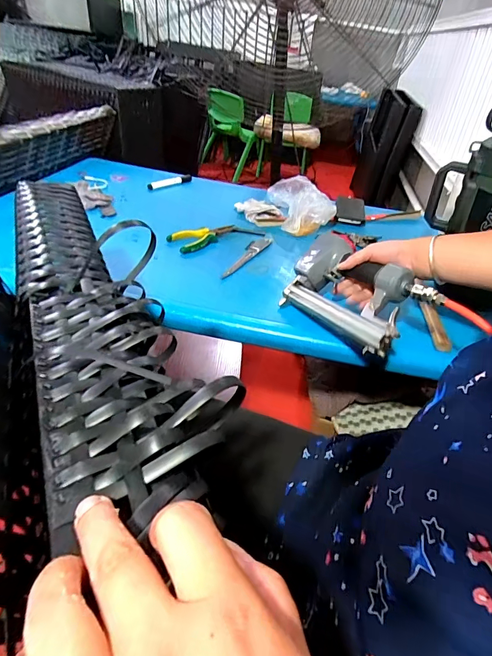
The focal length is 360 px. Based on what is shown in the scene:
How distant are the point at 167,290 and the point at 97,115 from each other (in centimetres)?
77.4

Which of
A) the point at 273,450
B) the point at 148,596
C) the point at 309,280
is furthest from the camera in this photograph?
the point at 309,280

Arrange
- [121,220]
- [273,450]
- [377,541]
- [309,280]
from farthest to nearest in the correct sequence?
[121,220] → [309,280] → [273,450] → [377,541]

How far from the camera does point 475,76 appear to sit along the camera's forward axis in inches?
44.84

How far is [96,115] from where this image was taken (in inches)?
41.94

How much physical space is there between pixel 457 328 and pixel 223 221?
1.923 ft

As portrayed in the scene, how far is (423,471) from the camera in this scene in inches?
8.24

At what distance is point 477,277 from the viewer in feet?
1.466

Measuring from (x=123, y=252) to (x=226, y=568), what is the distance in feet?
2.262

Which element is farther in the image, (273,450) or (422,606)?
(273,450)

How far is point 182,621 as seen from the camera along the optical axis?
136 mm

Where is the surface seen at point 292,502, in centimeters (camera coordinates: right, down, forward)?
(4.9, 16.2, 37.6)

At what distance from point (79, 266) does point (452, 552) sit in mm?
344

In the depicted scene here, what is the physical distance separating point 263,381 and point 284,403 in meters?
0.093

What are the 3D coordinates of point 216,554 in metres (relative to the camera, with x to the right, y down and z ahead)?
(-0.009, 0.081, 0.151)

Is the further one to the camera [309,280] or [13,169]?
[13,169]

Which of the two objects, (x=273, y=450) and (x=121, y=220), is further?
(x=121, y=220)

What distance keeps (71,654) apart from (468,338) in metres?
0.593

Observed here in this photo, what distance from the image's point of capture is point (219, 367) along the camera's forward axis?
47.90 inches

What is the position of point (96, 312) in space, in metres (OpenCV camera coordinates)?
(-0.115, -0.017, 0.308)

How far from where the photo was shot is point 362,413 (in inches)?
35.43

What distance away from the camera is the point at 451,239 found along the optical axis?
469 mm

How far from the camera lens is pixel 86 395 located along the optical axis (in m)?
0.252
